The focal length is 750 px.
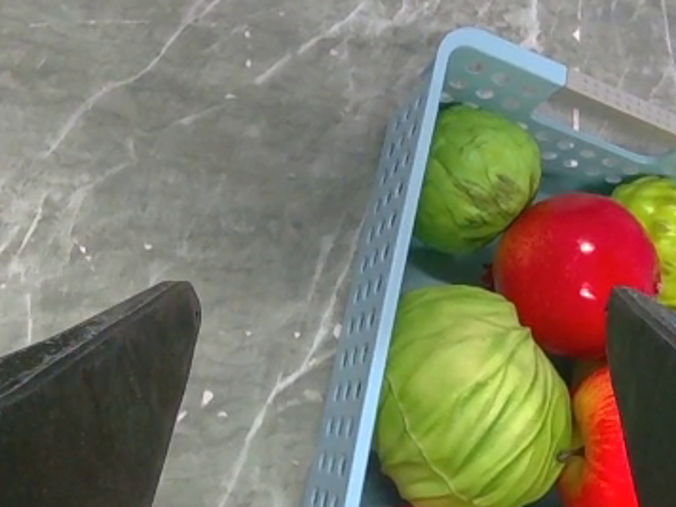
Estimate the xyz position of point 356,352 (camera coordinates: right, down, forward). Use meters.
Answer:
(0.008, 0.042, 0.321)

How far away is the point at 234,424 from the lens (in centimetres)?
34.2

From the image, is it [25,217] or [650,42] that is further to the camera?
[650,42]

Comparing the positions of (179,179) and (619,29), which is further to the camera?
(619,29)

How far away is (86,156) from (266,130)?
0.274 feet

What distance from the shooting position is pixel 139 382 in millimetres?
126

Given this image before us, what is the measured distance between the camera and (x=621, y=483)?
0.886ft

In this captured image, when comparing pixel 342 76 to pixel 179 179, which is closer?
pixel 179 179

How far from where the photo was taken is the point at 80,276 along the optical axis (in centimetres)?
33.2

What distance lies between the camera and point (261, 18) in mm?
381

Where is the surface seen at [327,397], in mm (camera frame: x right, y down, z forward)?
(-4, 67, 354)

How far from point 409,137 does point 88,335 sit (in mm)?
232

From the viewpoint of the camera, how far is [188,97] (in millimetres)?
361

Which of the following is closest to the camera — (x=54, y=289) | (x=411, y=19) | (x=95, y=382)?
(x=95, y=382)

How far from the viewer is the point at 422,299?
12.08 inches

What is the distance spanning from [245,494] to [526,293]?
15.2 centimetres

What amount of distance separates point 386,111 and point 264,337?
13.5 centimetres

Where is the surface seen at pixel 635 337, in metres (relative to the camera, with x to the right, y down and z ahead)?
(0.050, 0.014, 0.122)

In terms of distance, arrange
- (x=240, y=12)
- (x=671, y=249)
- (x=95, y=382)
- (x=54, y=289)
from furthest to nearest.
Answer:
(x=240, y=12) > (x=671, y=249) > (x=54, y=289) > (x=95, y=382)

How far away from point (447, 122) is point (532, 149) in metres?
0.042

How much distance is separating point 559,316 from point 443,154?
88 millimetres

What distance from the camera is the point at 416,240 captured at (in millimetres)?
380

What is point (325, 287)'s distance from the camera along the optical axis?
0.366 meters
